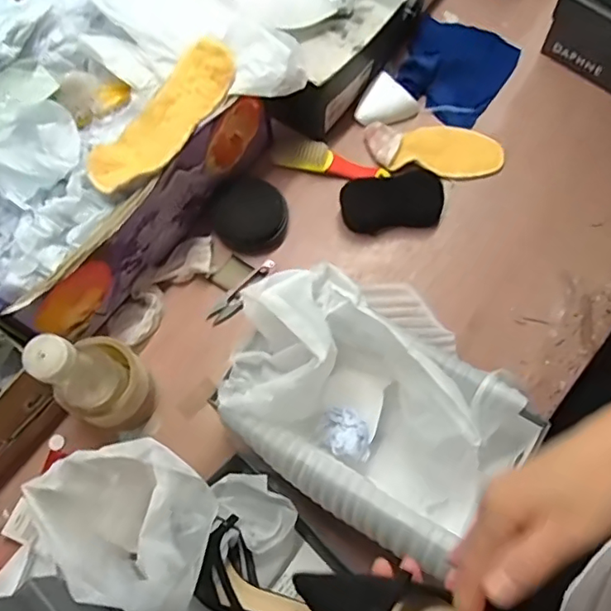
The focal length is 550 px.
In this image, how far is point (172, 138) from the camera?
0.607m

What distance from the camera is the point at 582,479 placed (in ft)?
1.001

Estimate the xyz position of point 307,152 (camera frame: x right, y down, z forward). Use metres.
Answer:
(0.003, -0.195, 0.737)

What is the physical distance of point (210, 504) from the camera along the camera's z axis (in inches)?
18.44

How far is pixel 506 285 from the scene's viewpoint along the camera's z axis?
2.217 feet

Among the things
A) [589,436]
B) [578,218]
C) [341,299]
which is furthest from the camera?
[578,218]

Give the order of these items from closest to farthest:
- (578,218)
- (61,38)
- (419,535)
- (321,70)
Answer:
(419,535)
(61,38)
(578,218)
(321,70)

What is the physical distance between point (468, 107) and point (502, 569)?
641 mm

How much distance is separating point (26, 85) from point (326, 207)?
1.166 ft

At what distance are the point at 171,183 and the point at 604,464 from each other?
0.498m

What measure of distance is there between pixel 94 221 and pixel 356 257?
30.9cm

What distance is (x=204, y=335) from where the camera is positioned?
0.675 meters

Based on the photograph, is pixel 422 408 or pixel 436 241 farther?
pixel 436 241

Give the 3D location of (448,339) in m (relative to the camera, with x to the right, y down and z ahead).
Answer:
(0.162, 0.040, 0.624)

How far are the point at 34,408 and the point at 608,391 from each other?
0.770 m

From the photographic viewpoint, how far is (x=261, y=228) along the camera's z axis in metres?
0.685

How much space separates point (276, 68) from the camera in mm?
617

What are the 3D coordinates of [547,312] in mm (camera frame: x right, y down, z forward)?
(288, 9, 657)

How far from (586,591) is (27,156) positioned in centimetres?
63.5

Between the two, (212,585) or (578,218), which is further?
(578,218)

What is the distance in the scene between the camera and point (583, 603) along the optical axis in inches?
15.23

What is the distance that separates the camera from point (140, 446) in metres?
0.464

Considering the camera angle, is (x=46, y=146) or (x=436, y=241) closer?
(x=46, y=146)
